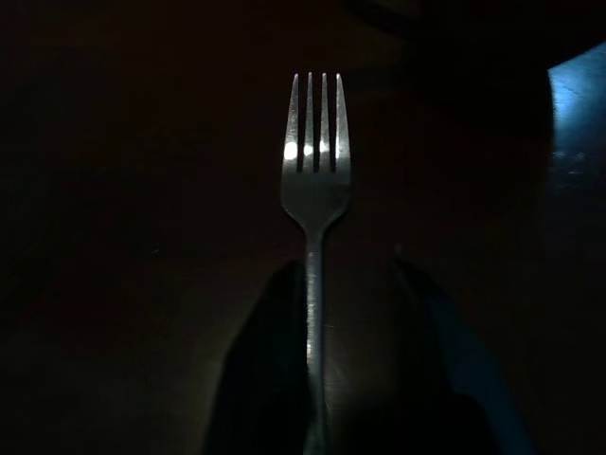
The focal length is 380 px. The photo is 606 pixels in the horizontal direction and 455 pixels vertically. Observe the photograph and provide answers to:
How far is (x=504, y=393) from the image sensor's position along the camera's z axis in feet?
0.216

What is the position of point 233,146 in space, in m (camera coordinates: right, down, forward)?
(-0.025, -0.028, 0.139)

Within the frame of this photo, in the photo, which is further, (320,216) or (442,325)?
(320,216)

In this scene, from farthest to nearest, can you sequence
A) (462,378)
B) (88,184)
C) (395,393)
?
(88,184) > (395,393) > (462,378)

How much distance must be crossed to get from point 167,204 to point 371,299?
0.241 feet

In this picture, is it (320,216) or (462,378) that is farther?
(320,216)

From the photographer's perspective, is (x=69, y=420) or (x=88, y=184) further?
(x=88, y=184)

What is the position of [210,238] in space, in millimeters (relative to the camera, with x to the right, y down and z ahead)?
(-29, 5, 121)

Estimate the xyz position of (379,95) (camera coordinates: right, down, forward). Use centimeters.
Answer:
(2.8, -4.8, 14.4)

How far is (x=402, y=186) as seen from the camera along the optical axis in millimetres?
126

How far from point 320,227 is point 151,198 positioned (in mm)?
59

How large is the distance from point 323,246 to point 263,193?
0.028 meters

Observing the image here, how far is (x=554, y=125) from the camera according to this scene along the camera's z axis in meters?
0.133

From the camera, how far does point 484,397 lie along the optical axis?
0.063 m

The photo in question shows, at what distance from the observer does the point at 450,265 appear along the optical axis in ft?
0.361

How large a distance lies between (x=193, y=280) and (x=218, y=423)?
0.187ft

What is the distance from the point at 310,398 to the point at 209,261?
1.93 inches

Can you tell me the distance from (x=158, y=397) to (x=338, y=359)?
0.156 ft

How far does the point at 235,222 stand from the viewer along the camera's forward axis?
0.404ft

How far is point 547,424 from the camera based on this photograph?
90mm

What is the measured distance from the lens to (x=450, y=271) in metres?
0.109

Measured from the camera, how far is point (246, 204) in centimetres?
12.6

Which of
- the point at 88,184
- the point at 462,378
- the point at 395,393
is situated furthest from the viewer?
the point at 88,184
